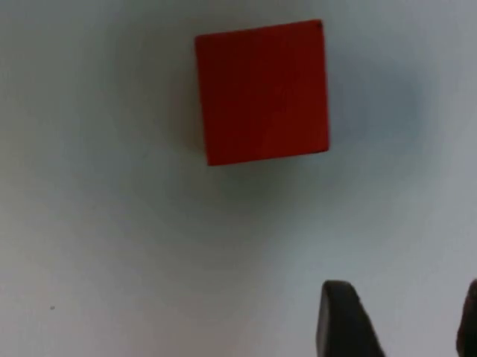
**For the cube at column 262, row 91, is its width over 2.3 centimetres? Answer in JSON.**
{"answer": true}

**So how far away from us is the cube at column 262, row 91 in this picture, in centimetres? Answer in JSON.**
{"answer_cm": 17.8}

